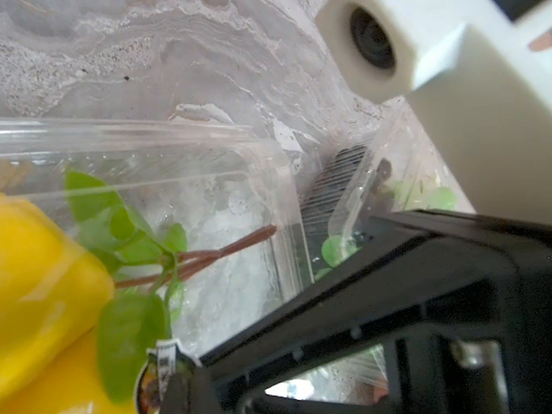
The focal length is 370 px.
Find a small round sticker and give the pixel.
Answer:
(161, 373)

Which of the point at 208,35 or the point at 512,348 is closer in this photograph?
the point at 512,348

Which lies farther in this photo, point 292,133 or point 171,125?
point 292,133

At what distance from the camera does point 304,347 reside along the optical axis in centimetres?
10.3

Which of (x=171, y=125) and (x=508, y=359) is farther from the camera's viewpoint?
(x=171, y=125)

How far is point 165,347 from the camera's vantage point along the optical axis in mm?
107

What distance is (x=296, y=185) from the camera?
282mm

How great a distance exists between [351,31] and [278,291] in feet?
0.592

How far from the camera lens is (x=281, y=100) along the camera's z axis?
0.284 m

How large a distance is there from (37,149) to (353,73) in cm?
12.6

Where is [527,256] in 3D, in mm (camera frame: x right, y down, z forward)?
(52, 9, 95)

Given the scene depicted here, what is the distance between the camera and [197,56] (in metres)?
0.220

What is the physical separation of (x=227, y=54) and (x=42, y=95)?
13.3 cm

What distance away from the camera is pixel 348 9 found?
9.3cm

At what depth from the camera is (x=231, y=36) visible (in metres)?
0.248

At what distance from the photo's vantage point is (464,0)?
8.9 centimetres

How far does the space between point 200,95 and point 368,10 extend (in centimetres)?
14.7

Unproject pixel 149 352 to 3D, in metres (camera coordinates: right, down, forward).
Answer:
(-0.037, 0.040, 0.106)
